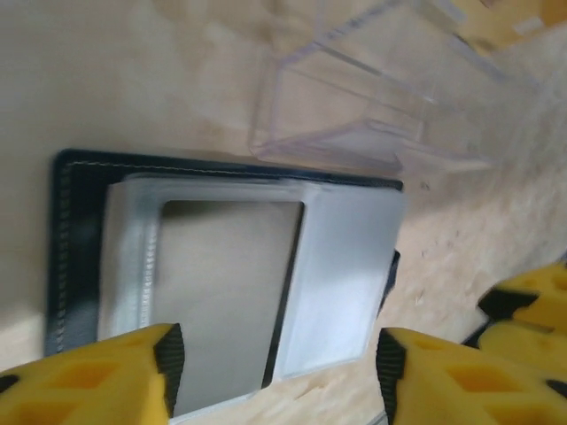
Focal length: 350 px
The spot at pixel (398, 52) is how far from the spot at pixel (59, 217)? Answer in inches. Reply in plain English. roughly 5.9 in
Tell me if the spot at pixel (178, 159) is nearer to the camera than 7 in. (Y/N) Y
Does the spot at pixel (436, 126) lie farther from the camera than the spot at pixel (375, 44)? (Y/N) Y
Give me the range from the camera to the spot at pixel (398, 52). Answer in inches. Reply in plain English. It's roughly 6.2 in from the lens.
